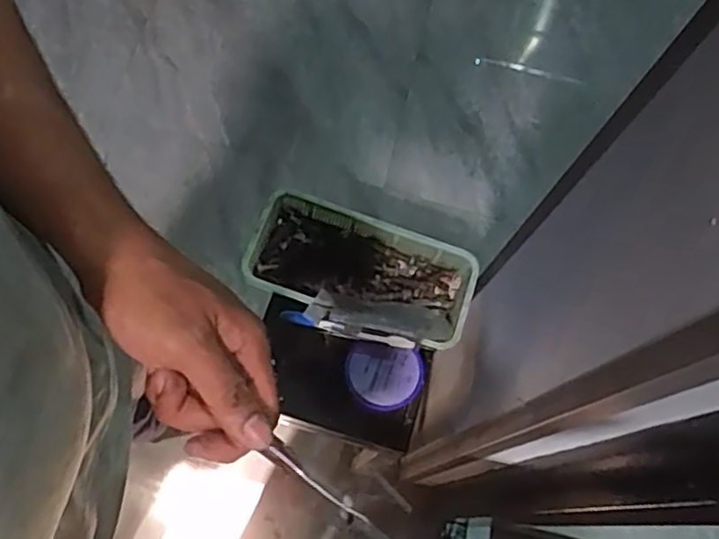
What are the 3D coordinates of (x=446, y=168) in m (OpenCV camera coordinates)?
(0.188, -0.218, 1.485)

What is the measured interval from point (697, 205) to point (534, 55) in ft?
4.421

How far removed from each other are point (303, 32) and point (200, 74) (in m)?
0.262

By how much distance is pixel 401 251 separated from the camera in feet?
2.990

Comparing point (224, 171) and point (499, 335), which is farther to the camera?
point (224, 171)

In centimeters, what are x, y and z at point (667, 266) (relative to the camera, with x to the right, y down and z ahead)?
(26.9, -0.3, 59.8)

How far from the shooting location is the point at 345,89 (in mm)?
1528

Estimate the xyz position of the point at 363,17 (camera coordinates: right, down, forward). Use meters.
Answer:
(0.008, -0.597, 1.624)

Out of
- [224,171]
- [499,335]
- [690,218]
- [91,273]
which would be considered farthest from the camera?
[224,171]

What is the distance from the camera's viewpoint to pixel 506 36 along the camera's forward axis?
1.615 metres

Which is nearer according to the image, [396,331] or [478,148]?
[396,331]

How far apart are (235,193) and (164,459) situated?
548 mm

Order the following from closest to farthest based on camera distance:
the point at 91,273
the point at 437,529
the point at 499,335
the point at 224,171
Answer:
the point at 91,273
the point at 499,335
the point at 437,529
the point at 224,171

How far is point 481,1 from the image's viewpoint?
63.30 inches

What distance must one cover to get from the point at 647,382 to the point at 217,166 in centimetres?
117.6

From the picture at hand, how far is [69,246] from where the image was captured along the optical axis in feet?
1.106

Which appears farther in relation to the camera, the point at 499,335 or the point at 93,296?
the point at 499,335

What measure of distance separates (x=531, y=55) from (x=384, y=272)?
3.677 feet

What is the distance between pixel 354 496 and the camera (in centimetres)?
122.0

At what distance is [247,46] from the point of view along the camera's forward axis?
61.73 inches

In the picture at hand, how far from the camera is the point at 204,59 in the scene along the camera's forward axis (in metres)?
1.553

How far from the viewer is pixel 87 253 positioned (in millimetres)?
336

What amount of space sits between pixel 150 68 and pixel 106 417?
124.7 cm
